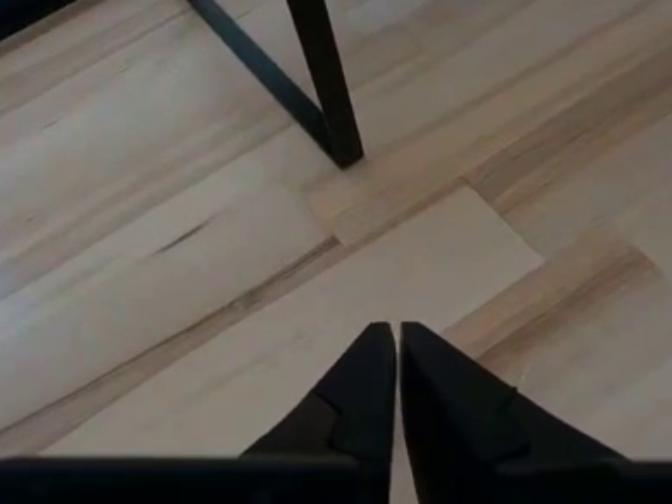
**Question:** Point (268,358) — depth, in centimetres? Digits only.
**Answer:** 18.7

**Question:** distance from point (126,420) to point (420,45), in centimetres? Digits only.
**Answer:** 19.4

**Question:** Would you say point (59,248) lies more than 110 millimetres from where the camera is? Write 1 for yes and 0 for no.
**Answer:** 1

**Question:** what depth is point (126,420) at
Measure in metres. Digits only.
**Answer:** 0.186

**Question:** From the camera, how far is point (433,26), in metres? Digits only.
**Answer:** 0.253

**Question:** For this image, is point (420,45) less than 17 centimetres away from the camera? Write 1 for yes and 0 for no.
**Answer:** 0

